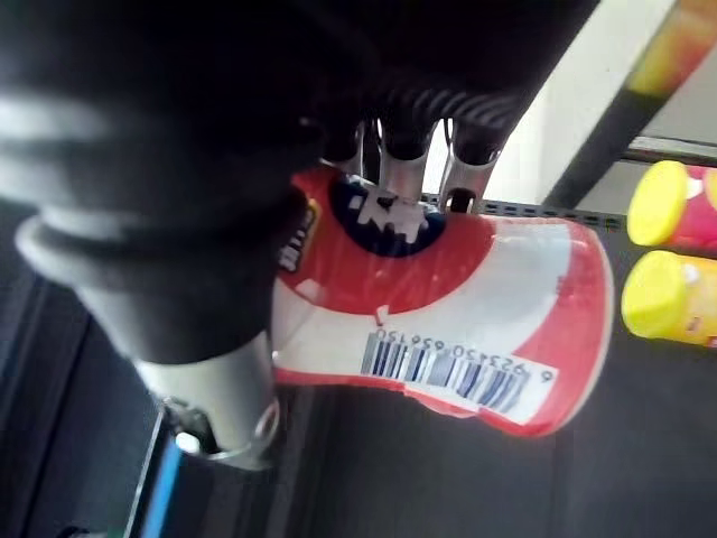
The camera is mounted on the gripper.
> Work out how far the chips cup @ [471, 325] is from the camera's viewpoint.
about 8.6 cm
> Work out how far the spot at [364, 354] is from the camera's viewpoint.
about 9.0 cm
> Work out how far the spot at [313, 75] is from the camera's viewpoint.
about 5.2 cm
